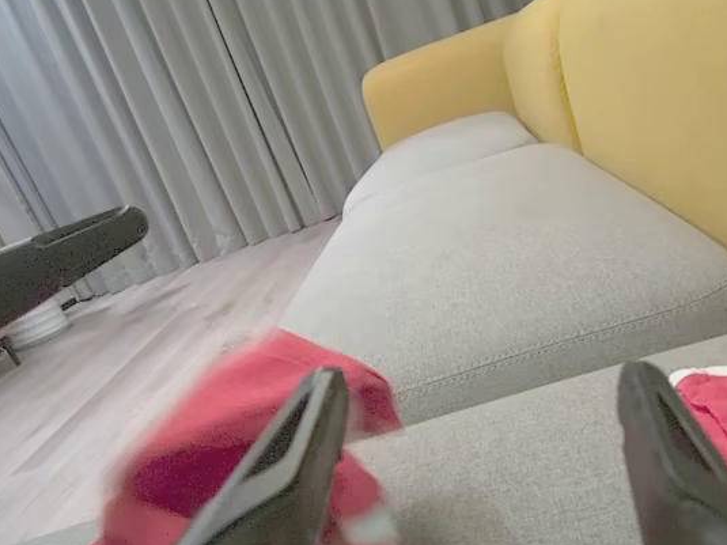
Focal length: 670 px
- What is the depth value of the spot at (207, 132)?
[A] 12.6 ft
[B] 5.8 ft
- A
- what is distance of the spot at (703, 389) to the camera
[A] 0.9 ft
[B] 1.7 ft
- A
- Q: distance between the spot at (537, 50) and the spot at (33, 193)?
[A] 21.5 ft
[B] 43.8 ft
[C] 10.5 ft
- C
